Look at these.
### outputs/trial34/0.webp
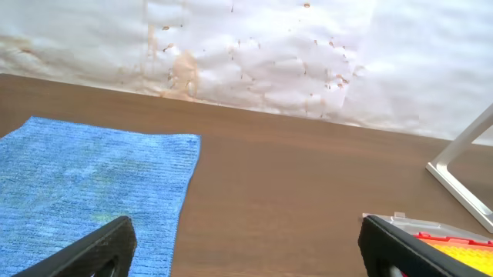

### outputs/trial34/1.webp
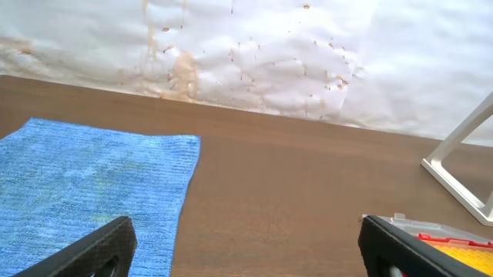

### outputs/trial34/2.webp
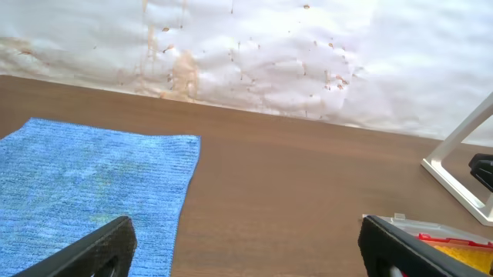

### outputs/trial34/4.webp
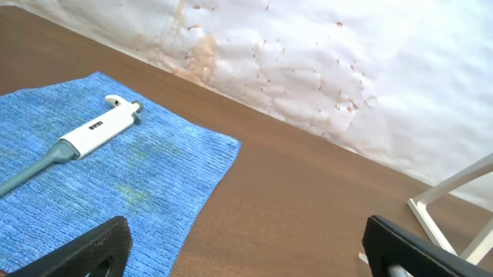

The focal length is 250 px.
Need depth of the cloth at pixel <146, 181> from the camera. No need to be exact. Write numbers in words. Thirty-one centimetres.
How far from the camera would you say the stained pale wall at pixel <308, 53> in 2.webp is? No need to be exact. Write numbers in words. Fifty-six centimetres.
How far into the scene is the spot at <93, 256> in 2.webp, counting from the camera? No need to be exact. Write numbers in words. Eight centimetres.
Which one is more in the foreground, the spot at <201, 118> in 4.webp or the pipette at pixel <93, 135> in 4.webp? The pipette at pixel <93, 135> in 4.webp.
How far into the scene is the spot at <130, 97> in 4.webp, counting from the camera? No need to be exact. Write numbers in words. Forty-four centimetres.
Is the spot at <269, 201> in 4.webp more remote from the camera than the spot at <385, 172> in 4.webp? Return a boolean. False
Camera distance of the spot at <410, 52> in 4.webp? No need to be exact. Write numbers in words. Fifty-four centimetres.
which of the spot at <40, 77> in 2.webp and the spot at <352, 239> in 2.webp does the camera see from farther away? The spot at <40, 77> in 2.webp.
